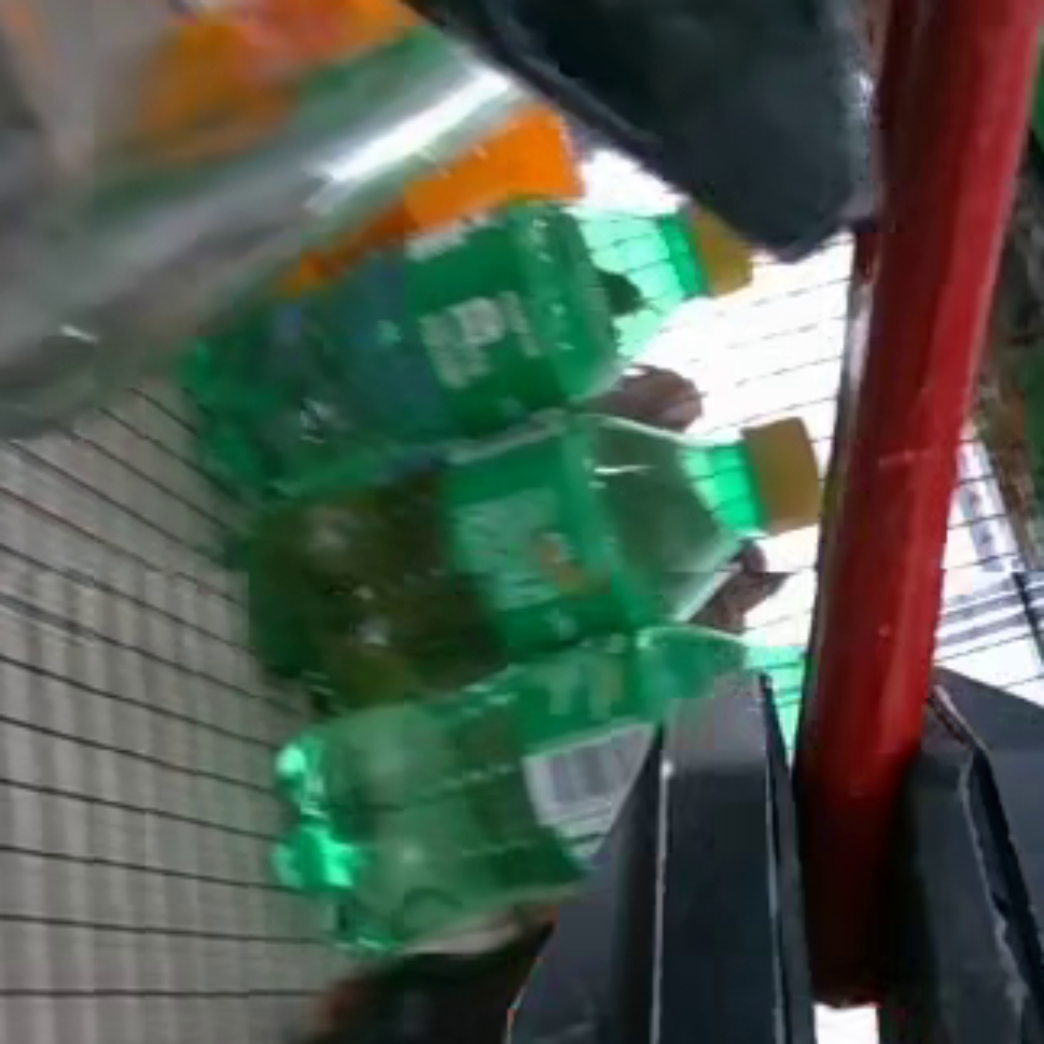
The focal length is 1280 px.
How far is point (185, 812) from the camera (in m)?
0.307
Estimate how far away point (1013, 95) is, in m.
0.070
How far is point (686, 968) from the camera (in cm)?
6.5
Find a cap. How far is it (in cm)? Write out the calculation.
Location: (783, 450)
Opposite edges: (772, 424), (798, 528)
Span in the image = √((798 − 772)² + (528 − 424)²) = 107 px
Physical span ≈ 3.0 cm
Depth = focal length × physical span / span in the image = 1280 × 3.0 / 107 = 35.9 cm
